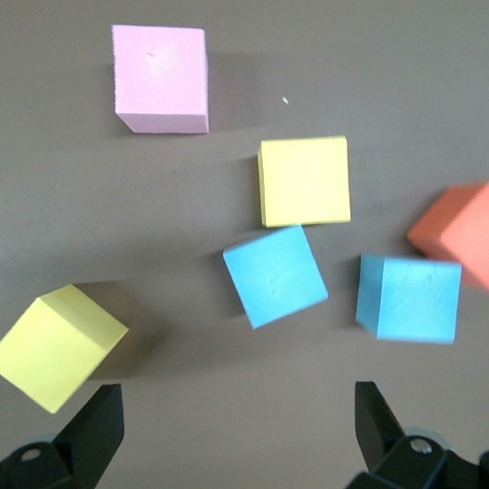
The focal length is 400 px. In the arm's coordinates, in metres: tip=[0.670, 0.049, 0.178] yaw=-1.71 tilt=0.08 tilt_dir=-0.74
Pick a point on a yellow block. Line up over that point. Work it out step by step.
Yellow block: at (64, 333)
Where the gripper would land: (241, 304)
Error right in the picture ≈ -0.125 m
Error up in the picture ≈ -0.006 m
Picture right, in the arm's axes = (cos(yaw), sin(yaw)) = (cos(-1.71), sin(-1.71)) = (-0.139, -0.990)
Picture up, in the arm's axes = (-sin(yaw), cos(yaw)) = (0.990, -0.139)
Move = error right × picture right + error up × picture up = -0.125 × (-0.139, -0.990) + (-0.006) × (0.990, -0.139) = (0.011, 0.125) m
New position = tip + move = (0.670, 0.049) + (0.011, 0.125) = (0.681, 0.174) m
Length of the move = √(0.011² + 0.125²) = 0.125 m
Lined up before moving (within 0.02 m)? 0.125 ≥ 0.02, so no
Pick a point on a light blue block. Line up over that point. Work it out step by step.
Light blue block: at (273, 269)
Where the gripper would land: (241, 304)
Error right in the picture ≈ 0.024 m
Error up in the picture ≈ 0.037 m
Picture right, in the arm's axes = (cos(yaw), sin(yaw)) = (cos(-1.71), sin(-1.71)) = (-0.139, -0.990)
Picture up, in the arm's axes = (-sin(yaw), cos(yaw)) = (0.990, -0.139)
Move = error right × picture right + error up × picture up = 0.024 × (-0.139, -0.990) + 0.037 × (0.990, -0.139) = (0.033, -0.029) m
New position = tip + move = (0.670, 0.049) + (0.033, -0.029) = (0.703, 0.020) m
Length of the move = √(0.033² + (-0.029)²) = 0.044 m
Lined up before moving (within 0.02 m)? 0.044 ≥ 0.02, so no
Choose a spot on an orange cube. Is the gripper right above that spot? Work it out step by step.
Orange cube: at (474, 226)
Where the gripper would land: (241, 304)
Error right in the picture ≈ 0.175 m
Error up in the picture ≈ 0.065 m
Picture right, in the arm's axes = (cos(yaw), sin(yaw)) = (cos(-1.71), sin(-1.71)) = (-0.139, -0.990)
Picture up, in the arm's axes = (-sin(yaw), cos(yaw)) = (0.990, -0.139)
Move = error right × picture right + error up × picture up = 0.175 × (-0.139, -0.990) + 0.065 × (0.990, -0.139) = (0.040, -0.182) m
New position = tip + move = (0.670, 0.049) + (0.040, -0.182) = (0.710, -0.133) m
Length of the move = √(0.040² + (-0.182)²) = 0.186 m
Lined up (within 0.02 m)? 0.186 ≥ 0.02, so no
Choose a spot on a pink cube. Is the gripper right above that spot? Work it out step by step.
Pink cube: at (162, 65)
Where the gripper would land: (241, 304)
Error right in the picture ≈ -0.050 m
Error up in the picture ≈ 0.180 m
Picture right, in the arm's axes = (cos(yaw), sin(yaw)) = (cos(-1.71), sin(-1.71)) = (-0.139, -0.990)
Picture up, in the arm's axes = (-sin(yaw), cos(yaw)) = (0.990, -0.139)
Move = error right × picture right + error up × picture up = -0.050 × (-0.139, -0.990) + 0.180 × (0.990, -0.139) = (0.185, 0.024) m
New position = tip + move = (0.670, 0.049) + (0.185, 0.024) = (0.855, 0.073) m
Length of the move = √(0.185² + 0.024²) = 0.187 m
Lined up (within 0.02 m)? 0.187 ≥ 0.02, so no
